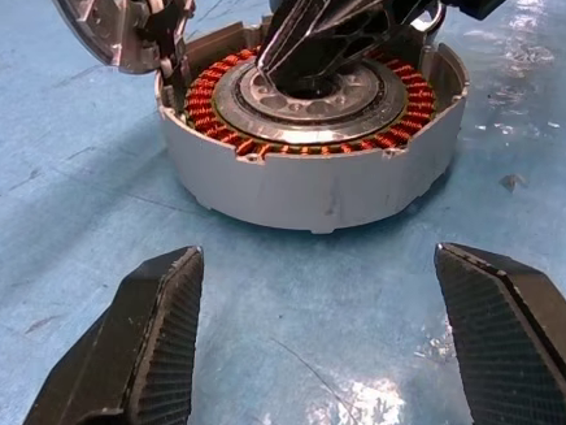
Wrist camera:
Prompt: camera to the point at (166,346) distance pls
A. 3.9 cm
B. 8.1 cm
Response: B.

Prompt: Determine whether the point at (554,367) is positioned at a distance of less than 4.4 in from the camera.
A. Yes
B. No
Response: A.

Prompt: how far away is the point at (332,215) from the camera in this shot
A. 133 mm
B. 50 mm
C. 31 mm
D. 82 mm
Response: A.

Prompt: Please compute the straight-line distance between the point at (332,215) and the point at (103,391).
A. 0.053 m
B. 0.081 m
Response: B.

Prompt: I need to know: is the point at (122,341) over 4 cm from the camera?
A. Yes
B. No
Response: A.

